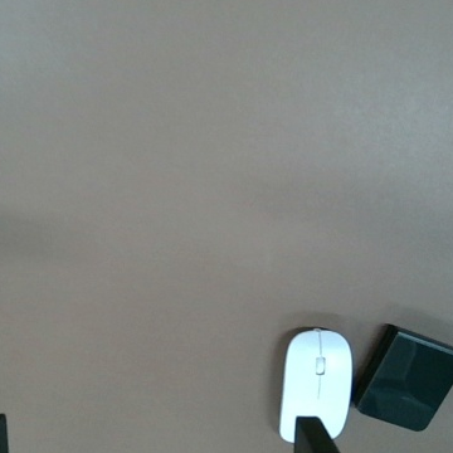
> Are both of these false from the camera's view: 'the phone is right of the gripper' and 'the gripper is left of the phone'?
no
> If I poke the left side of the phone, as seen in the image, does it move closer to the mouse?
no
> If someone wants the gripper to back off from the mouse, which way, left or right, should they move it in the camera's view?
left
